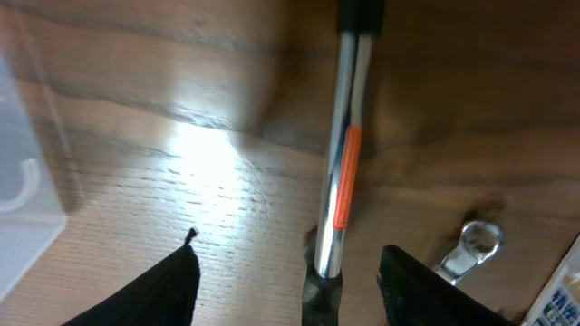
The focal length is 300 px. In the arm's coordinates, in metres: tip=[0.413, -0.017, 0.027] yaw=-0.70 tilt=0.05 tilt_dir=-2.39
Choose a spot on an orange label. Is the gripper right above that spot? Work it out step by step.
Orange label: at (351, 150)
Spot straight below the gripper: (288, 199)
Gap right in the image ≈ 0.020 m
Gap up in the image ≈ 0.037 m
Image right, in the arm's axes = (cos(yaw), sin(yaw)) = (cos(-0.70), sin(-0.70)) = (0.765, -0.644)
Image up, in the arm's axes = (-sin(yaw), cos(yaw)) = (0.644, 0.765)
Move = gap right * image right + gap up * image up = 0.020 * (0.765, -0.644) + 0.037 * (0.644, 0.765) = (0.039, 0.015) m
Goal = tip + move = (0.413, -0.017) + (0.039, 0.015) = (0.452, -0.002) m
Length of the move = sqrt(0.039^2 + 0.015^2) = 0.042 m
Lined up (within 0.02 m)? 0.042 >= 0.02, so no
